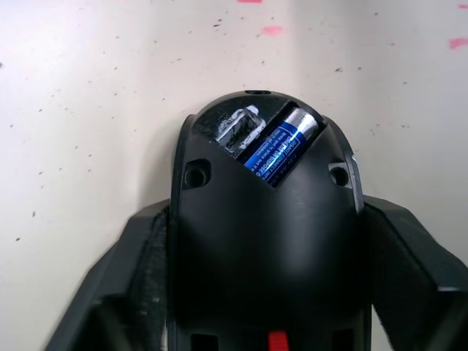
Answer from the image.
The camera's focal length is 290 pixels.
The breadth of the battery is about 0.5in.
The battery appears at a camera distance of 3.4in.
